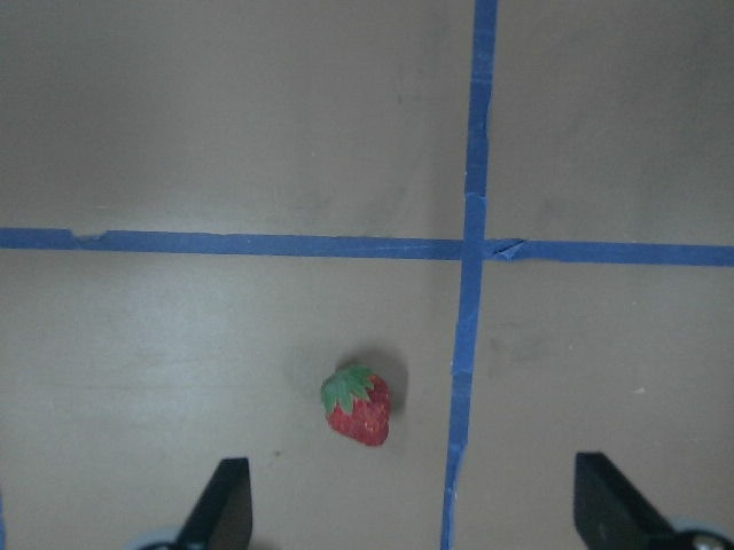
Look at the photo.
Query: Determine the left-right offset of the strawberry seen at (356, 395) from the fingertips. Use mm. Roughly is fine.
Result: Left: 19 mm
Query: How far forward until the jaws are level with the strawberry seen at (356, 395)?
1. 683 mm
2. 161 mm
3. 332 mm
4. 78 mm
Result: 4. 78 mm
